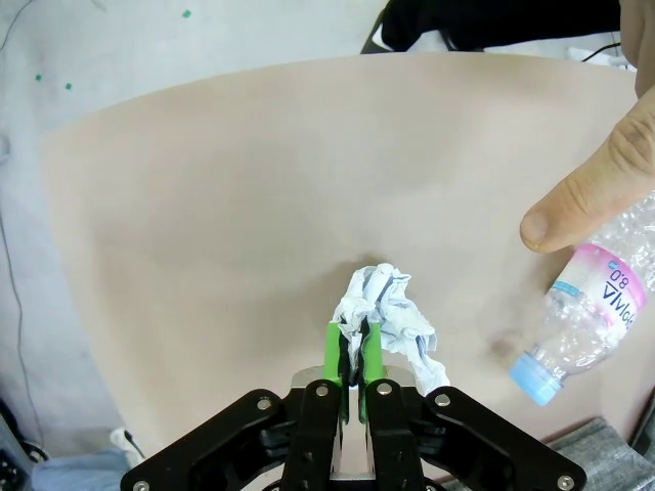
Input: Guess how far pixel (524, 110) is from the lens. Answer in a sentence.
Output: Pixel (524, 110) sits about 0.165 m away.
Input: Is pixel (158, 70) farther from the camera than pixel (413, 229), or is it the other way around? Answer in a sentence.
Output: That's pixel (158, 70).
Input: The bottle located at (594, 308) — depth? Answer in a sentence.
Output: Its depth is about 0.153 m.
